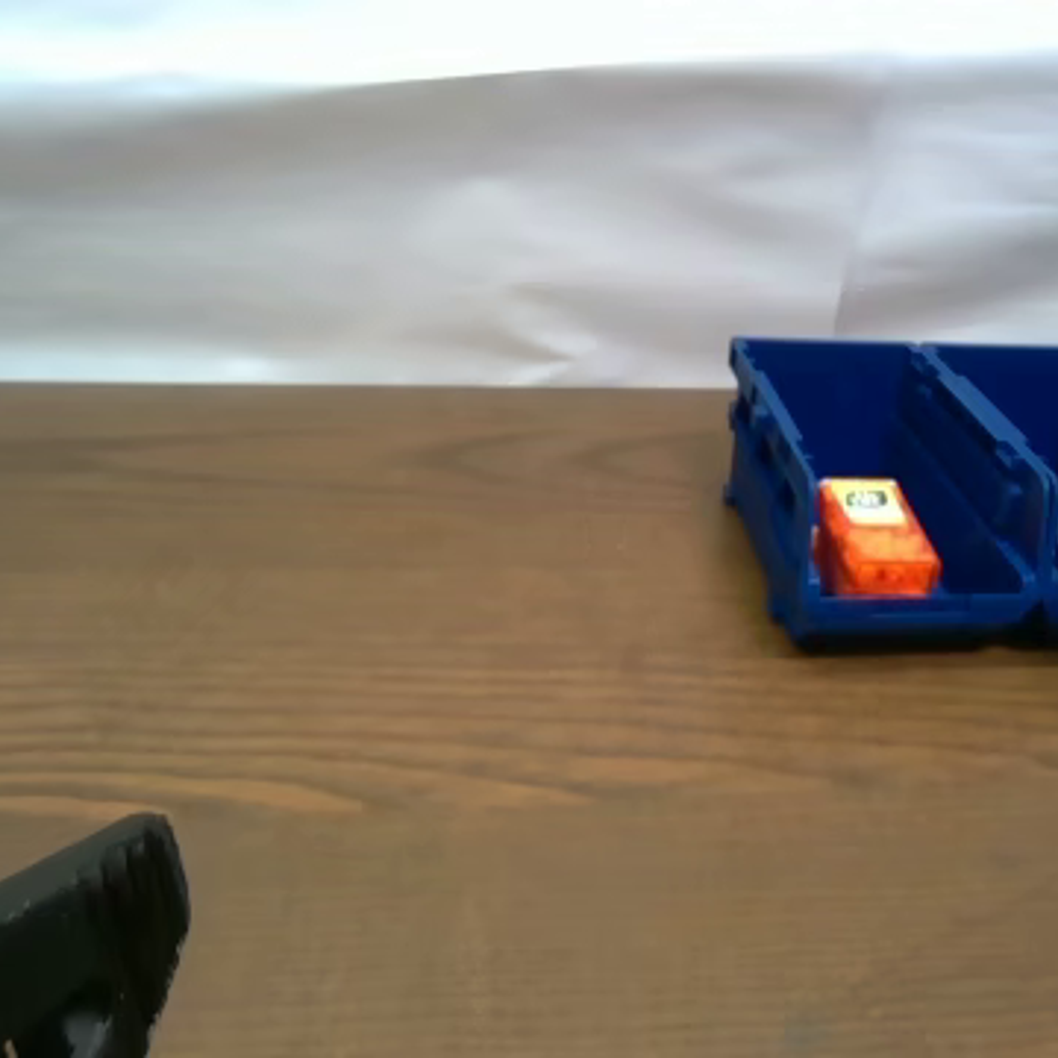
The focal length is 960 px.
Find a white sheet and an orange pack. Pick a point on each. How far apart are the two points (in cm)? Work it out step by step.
White sheet: at (509, 192), depth ≈ 55.5 cm
Orange pack: at (874, 556), depth ≈ 38.9 cm
Difference across the image ≈ 26.8 cm
Depth difference = 55.5 − 38.9 = 16.6 cm
Distance = √(difference across the image² + depth difference²) = √(26.8² + 16.6²) = 31.5 cm
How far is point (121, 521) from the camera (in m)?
0.46
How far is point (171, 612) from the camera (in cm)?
40.4
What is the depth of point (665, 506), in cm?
50.3
